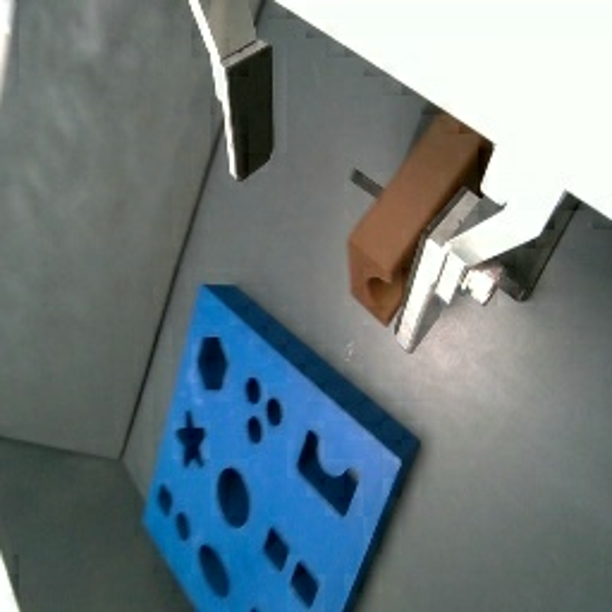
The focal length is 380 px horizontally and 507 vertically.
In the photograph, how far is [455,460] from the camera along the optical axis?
291 mm

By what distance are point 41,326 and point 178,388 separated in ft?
0.668

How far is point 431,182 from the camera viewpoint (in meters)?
0.198

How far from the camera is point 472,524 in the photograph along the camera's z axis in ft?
0.932

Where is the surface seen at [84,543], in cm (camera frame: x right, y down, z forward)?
(-26.1, 21.6, 45.2)

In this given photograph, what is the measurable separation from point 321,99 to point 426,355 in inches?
7.96

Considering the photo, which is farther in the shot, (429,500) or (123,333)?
(123,333)

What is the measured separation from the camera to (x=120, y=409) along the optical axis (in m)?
0.510

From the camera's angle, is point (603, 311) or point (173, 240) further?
point (173, 240)

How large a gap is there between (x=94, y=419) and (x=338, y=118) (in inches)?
16.97

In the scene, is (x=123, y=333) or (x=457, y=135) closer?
(x=457, y=135)

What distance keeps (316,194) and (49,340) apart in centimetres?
36.2

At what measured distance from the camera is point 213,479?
36.6 cm

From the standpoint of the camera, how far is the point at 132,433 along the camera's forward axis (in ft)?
1.718

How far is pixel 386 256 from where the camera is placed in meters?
0.187

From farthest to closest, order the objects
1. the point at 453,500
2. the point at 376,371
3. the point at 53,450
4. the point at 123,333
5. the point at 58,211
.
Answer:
the point at 53,450, the point at 123,333, the point at 58,211, the point at 376,371, the point at 453,500

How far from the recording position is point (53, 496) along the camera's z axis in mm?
474

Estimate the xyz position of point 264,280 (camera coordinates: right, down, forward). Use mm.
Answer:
(-36, -22, 394)

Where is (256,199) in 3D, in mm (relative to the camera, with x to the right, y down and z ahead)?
(-45, -87, 399)

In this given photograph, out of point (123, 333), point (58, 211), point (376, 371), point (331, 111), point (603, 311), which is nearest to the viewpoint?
point (603, 311)

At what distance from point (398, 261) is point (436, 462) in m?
0.169

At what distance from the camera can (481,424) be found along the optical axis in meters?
0.280
